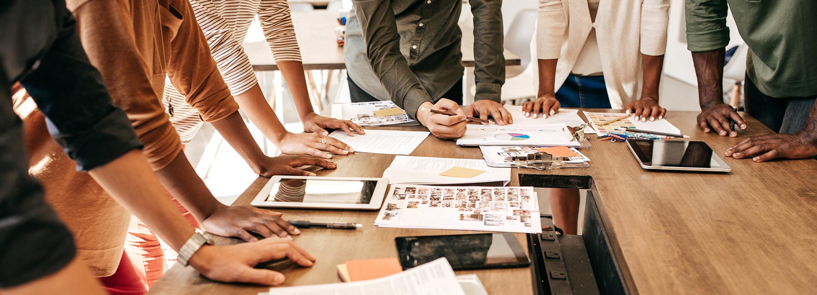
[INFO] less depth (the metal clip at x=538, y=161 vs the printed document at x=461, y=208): the printed document
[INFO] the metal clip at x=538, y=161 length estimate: 0.4 feet
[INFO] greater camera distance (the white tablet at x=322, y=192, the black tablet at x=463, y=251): the white tablet
